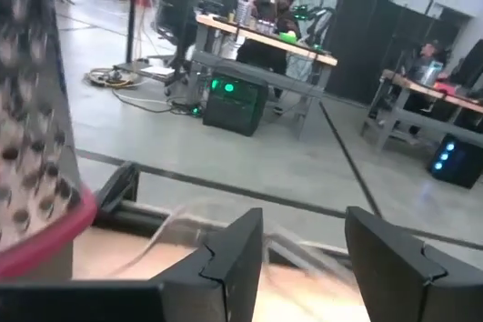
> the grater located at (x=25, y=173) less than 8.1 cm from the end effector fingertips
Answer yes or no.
no
